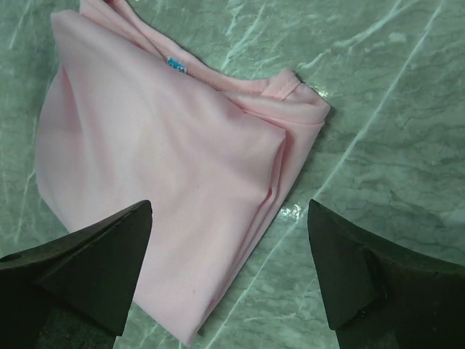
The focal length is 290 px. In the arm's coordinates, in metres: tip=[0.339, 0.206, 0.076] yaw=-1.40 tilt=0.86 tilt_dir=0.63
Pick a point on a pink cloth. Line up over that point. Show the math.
Pink cloth: at (212, 145)
Spot straight below the gripper: (260, 194)
Error right in the picture ≈ -0.032 m
Error up in the picture ≈ 0.031 m
Picture right, in the arm's axes = (cos(yaw), sin(yaw)) = (cos(-1.40), sin(-1.40)) = (0.170, -0.985)
Picture up, in the arm's axes = (-sin(yaw), cos(yaw)) = (0.985, 0.170)
Move = error right × picture right + error up × picture up = -0.032 × (0.170, -0.985) + 0.031 × (0.985, 0.170) = (0.025, 0.037) m
Target = tip + move = (0.339, 0.206) + (0.025, 0.037) = (0.364, 0.243) m
Distance to move = √(0.025² + 0.037²) = 0.045 m
Lined up before moving (within 0.02 m)? 0.045 ≥ 0.02, so no
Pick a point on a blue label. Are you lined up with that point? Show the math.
Blue label: at (171, 62)
Spot straight below the gripper: (260, 194)
Error right in the picture ≈ -0.084 m
Error up in the picture ≈ 0.097 m
Picture right, in the arm's axes = (cos(yaw), sin(yaw)) = (cos(-1.40), sin(-1.40)) = (0.170, -0.985)
Picture up, in the arm's axes = (-sin(yaw), cos(yaw)) = (0.985, 0.170)
Move = error right × picture right + error up × picture up = -0.084 × (0.170, -0.985) + 0.097 × (0.985, 0.170) = (0.081, 0.099) m
Target = tip + move = (0.339, 0.206) + (0.081, 0.099) = (0.420, 0.305) m
Distance to move = √(0.081² + 0.099²) = 0.128 m
Lined up (within 0.02 m)? 0.128 ≥ 0.02, so no
